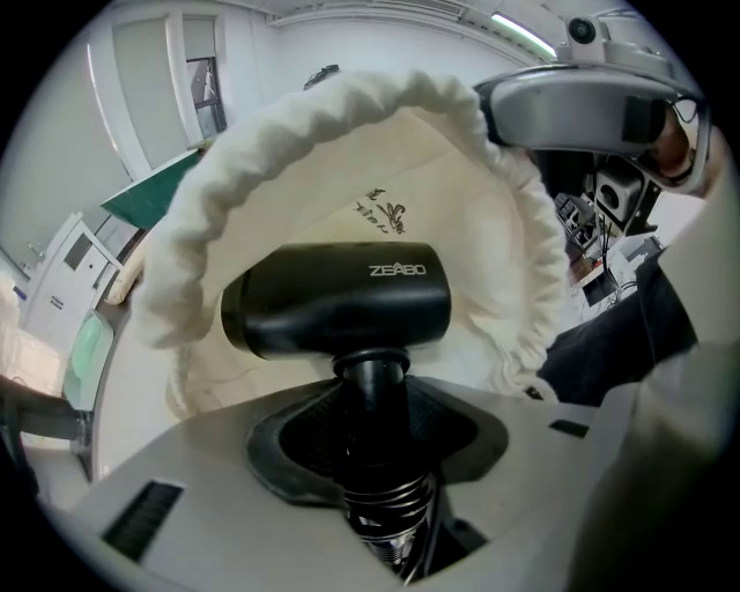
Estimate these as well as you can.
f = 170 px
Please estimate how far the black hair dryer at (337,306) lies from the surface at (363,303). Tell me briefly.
distance from the black hair dryer at (337,306) to the surface at (363,303) is roughly 1.3 centimetres

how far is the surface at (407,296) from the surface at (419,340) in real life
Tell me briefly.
Going straight from the surface at (419,340) to the surface at (407,296) covers 2.6 centimetres.

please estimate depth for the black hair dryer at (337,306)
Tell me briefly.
Looking through the camera, the black hair dryer at (337,306) is about 8.2 centimetres away.

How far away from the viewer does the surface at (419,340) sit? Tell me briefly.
Measured from the camera, the surface at (419,340) is 9.1 centimetres away.

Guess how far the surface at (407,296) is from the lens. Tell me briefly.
In camera coordinates, the surface at (407,296) has a depth of 8.4 centimetres.

